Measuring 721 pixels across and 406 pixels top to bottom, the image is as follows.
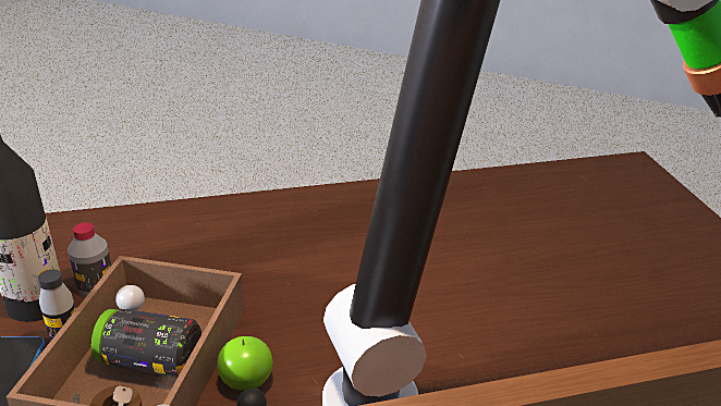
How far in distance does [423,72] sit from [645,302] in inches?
27.81

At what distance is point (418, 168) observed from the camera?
2.531ft

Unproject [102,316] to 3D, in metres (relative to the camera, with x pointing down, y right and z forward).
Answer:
(0.159, -0.360, 1.034)

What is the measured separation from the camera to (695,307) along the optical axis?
1.206 m

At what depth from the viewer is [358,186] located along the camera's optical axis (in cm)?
150.4

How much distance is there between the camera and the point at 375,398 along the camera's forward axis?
3.077 feet

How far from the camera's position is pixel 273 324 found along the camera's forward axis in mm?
1147

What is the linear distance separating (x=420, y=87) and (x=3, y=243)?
26.67 inches

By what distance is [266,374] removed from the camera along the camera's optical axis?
1.011m

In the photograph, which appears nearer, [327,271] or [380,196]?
[380,196]

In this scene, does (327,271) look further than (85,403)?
Yes

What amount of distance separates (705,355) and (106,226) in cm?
115.2

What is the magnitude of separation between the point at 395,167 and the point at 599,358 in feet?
1.742

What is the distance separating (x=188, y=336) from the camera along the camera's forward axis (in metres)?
1.018

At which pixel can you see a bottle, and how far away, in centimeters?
(55, 300), 103.2 centimeters

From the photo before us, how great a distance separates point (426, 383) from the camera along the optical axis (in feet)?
3.441

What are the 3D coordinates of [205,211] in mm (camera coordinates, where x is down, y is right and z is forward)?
(17, -296, 1411)

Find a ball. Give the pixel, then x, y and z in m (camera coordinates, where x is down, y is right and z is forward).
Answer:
[252,402], at (0.264, -0.143, 0.968)

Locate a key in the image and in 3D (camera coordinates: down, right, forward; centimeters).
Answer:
[122, 396], at (25.7, -31.5, 97.6)
